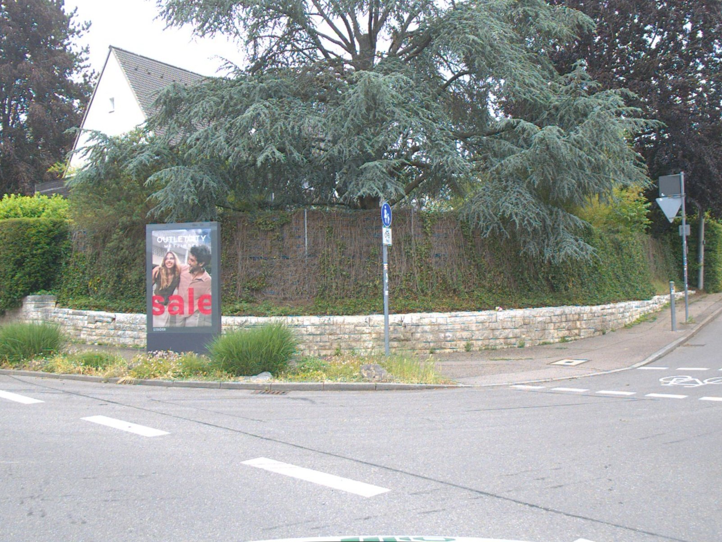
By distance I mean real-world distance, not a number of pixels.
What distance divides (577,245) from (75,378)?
11.4 m

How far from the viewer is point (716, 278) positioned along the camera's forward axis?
34854 mm

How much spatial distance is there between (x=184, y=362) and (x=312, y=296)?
5.46 meters

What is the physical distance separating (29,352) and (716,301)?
2543 cm

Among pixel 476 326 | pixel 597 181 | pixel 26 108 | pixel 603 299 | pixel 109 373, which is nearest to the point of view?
pixel 109 373

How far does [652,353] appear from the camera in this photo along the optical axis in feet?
48.2

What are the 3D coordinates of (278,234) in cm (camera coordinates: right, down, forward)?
(-194, -82, 1717)

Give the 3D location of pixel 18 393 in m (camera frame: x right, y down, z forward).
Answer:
(-4.80, 1.64, 10.22)

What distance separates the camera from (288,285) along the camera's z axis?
17.1 metres

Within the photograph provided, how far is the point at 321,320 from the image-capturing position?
52.0 feet

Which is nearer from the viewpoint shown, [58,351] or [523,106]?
[58,351]

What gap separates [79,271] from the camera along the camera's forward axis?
18.9m

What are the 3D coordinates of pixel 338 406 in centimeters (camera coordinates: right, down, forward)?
(-28, 161, 913)

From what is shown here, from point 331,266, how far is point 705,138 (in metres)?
18.7

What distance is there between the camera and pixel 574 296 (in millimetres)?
18852

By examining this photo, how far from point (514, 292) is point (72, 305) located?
10.9m

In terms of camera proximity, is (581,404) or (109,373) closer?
(581,404)

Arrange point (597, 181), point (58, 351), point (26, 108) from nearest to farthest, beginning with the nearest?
point (58, 351) < point (597, 181) < point (26, 108)

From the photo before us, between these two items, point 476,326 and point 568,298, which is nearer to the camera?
point 476,326

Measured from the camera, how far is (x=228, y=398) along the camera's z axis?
32.4 ft

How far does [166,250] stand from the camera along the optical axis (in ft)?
44.0

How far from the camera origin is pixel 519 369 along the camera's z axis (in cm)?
1322

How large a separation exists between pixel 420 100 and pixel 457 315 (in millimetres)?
4598
